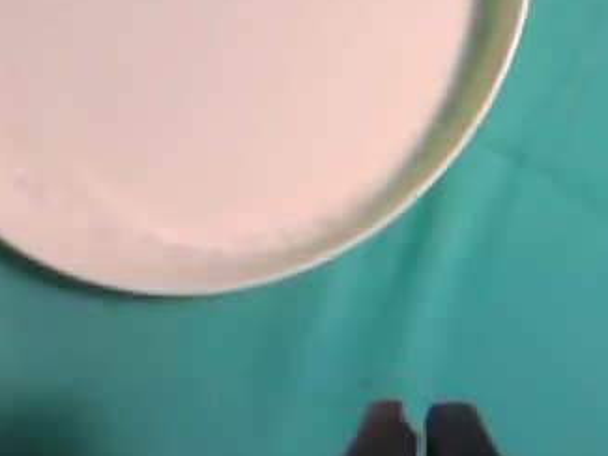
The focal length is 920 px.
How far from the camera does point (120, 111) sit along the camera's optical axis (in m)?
0.277

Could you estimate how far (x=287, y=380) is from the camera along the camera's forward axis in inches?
10.85

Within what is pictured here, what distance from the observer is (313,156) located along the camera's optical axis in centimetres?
27.2

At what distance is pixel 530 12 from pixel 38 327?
179 millimetres

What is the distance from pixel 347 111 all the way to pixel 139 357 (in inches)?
3.75

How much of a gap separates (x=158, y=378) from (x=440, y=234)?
0.094 metres

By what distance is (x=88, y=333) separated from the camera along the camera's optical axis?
0.285 m

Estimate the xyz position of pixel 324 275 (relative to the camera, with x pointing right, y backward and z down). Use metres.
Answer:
(0.006, -0.275, 0.014)

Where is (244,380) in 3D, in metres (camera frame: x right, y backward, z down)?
(-0.017, -0.277, 0.045)

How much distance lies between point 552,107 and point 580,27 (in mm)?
27

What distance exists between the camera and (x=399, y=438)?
10.3 centimetres

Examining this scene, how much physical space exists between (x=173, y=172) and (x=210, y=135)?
1.5 centimetres

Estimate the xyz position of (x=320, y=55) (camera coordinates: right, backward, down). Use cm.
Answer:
(0.5, -27.1, -5.1)

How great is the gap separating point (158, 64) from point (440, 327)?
114 millimetres

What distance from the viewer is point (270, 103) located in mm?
272

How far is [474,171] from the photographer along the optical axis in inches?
11.05

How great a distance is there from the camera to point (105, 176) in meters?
0.278

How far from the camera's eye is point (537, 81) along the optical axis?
282mm
